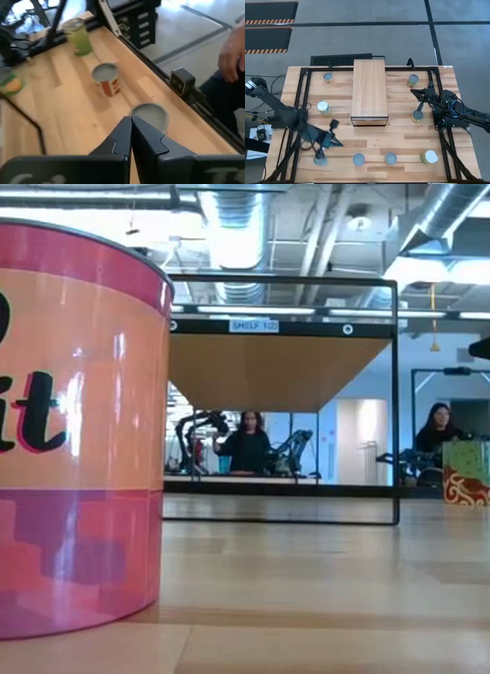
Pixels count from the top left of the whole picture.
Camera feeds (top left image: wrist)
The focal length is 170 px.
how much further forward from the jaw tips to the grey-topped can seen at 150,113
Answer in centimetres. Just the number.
21
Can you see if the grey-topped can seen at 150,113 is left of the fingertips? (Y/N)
N.
